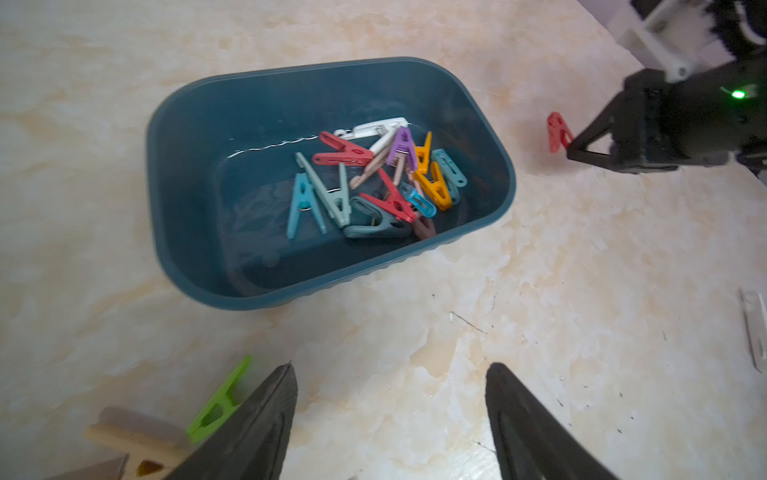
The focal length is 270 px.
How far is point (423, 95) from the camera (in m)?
0.269
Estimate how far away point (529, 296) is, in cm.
24.5
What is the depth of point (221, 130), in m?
0.218
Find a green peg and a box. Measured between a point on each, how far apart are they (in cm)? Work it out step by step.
Green peg: pixel (220, 400), depth ~ 16.5 cm
Box: pixel (166, 174), depth ~ 17.0 cm
Offset in the image plane ~ 13.7 cm
Depth offset = 17.0 - 16.5 = 0.5 cm
Total distance = sqrt(offset in the image plane**2 + depth offset**2) = sqrt(13.7**2 + 0.5**2) = 13.7 cm
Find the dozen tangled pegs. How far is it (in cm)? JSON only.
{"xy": [388, 186], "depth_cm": 23.1}
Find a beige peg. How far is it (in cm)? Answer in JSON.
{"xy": [133, 443], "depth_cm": 14.9}
